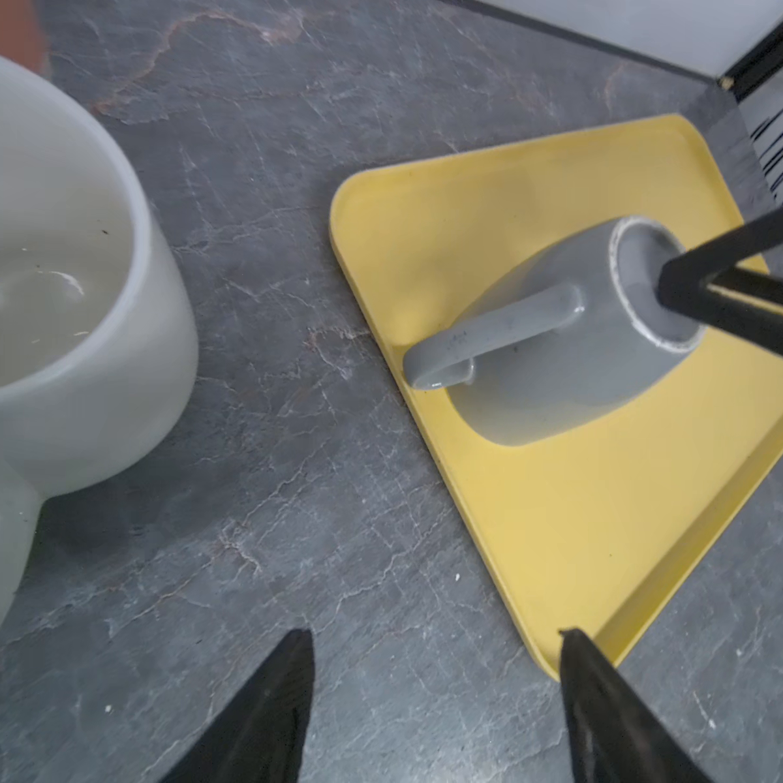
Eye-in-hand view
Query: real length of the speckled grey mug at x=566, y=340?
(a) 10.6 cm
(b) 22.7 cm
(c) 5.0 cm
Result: (a)
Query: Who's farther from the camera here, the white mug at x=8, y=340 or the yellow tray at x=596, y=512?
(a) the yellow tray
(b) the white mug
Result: (a)
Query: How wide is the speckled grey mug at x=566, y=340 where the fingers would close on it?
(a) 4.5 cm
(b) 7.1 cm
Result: (b)
